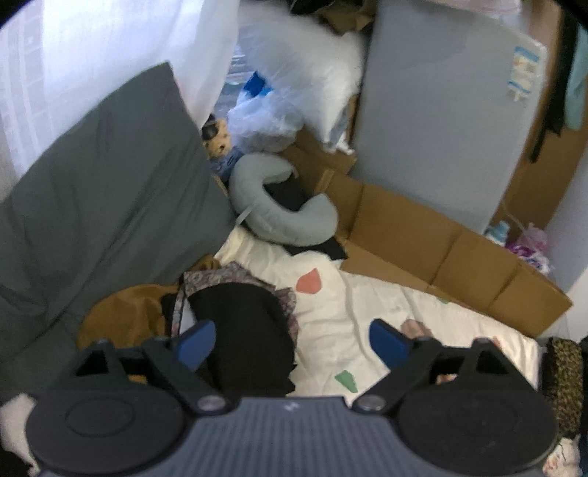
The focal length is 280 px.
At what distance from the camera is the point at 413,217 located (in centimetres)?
71.4

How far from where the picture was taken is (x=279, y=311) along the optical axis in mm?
539

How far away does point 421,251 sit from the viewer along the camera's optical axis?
29.55 inches

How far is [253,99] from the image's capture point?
0.672 m

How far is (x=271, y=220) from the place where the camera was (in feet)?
2.155

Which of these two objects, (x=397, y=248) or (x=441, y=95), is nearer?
(x=441, y=95)

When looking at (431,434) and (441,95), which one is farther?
(441,95)

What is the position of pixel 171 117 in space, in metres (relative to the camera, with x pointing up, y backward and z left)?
(0.292, -0.470, 0.258)

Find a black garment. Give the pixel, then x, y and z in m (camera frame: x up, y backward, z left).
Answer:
(243, 330), at (-0.134, -0.459, 0.089)

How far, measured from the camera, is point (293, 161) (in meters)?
0.796

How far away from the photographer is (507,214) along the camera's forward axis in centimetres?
70.6

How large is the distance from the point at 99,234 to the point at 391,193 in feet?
2.365

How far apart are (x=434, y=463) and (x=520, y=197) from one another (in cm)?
110.0

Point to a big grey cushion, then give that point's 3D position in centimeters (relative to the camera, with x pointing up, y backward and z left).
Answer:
[96, 206], at (8.7, -37.0, 34.4)

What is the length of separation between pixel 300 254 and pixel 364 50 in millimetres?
602

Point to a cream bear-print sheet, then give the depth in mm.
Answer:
(368,305), 677 mm

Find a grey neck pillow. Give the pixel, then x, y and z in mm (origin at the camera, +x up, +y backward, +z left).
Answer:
(279,209), at (116, -672, 34)

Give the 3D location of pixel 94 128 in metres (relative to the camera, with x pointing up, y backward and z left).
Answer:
(0.233, -0.349, 0.364)

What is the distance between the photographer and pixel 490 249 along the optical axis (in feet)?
1.965

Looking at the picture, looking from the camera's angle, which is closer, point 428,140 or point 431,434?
point 431,434

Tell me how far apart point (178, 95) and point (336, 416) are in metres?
0.649
